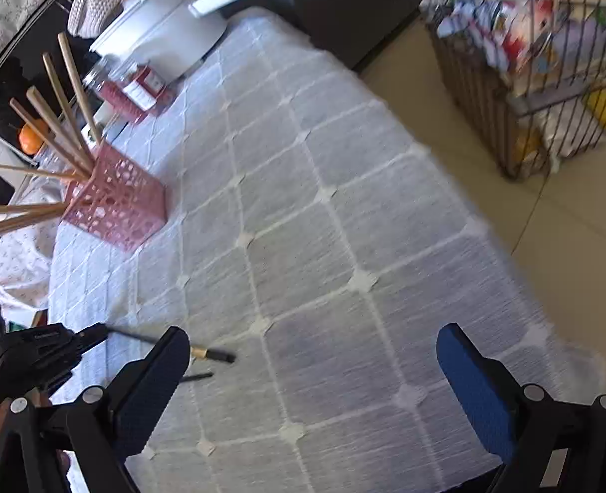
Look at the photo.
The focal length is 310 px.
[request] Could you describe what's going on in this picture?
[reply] A table with a checked cloth fills most of the view, with a holder of wooden sticks, some jars and a white container toward the far left. Dark gripper fingers reach in from the bottom edge, and another dark gripper-like device is at the left near a couple of thin, dark-tipped items lying on the cloth. On the tiled floor at the upper right there is a wire basket filled with colourful things.
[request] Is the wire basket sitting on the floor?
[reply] Yes, it is on the tiled floor beside the table.
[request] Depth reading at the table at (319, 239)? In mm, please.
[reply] 204
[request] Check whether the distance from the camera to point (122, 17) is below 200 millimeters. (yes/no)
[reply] No.
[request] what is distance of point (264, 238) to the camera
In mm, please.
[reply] 229
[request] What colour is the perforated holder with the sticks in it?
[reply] The holder is pink.
